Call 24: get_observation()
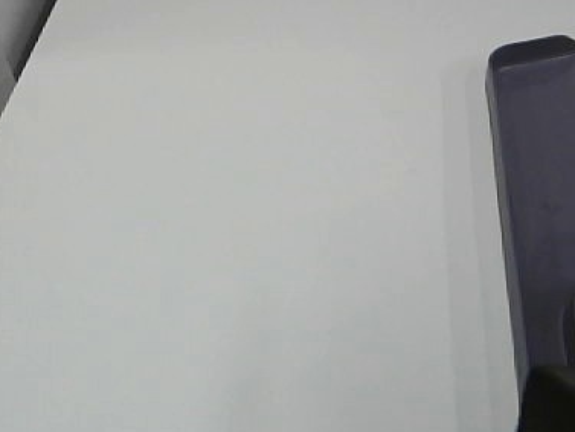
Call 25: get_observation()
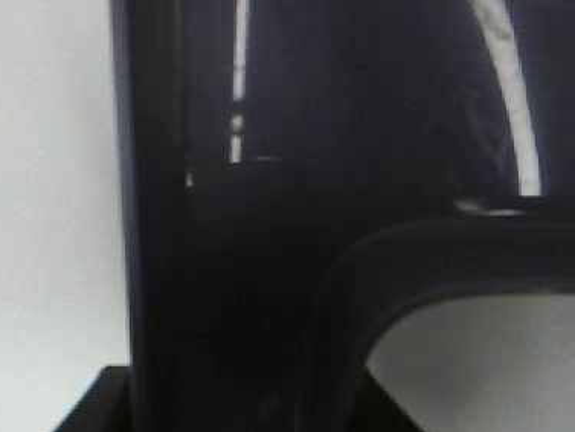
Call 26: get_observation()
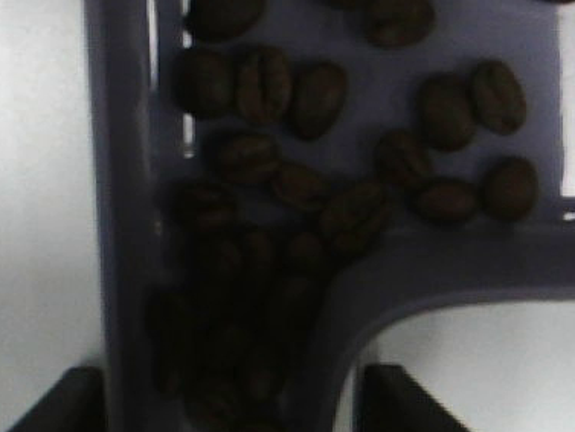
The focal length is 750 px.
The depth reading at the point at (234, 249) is 10.9 cm.
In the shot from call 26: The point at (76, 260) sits 11.5 cm from the camera.
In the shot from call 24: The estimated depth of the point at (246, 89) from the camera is 53.1 cm.
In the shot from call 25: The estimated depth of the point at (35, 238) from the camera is 14.7 cm.
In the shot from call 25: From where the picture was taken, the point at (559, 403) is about 14.5 cm away.
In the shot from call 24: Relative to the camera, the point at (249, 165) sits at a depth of 48.6 cm.
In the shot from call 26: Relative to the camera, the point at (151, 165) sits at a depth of 10.7 cm.
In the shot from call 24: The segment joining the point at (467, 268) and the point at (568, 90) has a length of 16.4 cm.
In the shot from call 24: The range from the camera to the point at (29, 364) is 39.8 cm.
